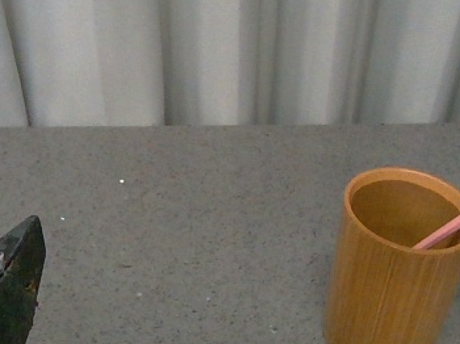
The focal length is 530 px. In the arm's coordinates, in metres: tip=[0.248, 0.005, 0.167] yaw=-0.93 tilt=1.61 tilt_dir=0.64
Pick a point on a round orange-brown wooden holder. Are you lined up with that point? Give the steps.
Round orange-brown wooden holder: at (393, 290)
Where the gripper would land, going straight down: below the picture
Error right in the picture ≈ 0.104 m
Error up in the picture ≈ 0.157 m
Picture right, in the arm's axes = (cos(yaw), sin(yaw)) = (cos(-0.93), sin(-0.93)) = (0.598, -0.802)
Picture up, in the arm's axes = (-sin(yaw), cos(yaw)) = (0.802, 0.598)
Move = error right * picture right + error up * picture up = 0.104 * (0.598, -0.802) + 0.157 * (0.802, 0.598) = (0.188, 0.010) m
Target = tip + move = (0.248, 0.005) + (0.188, 0.010) = (0.436, 0.015) m
Length of the move = sqrt(0.188^2 + 0.010^2) = 0.188 m
Lined up (within 0.02 m)? 0.188 >= 0.02, so no
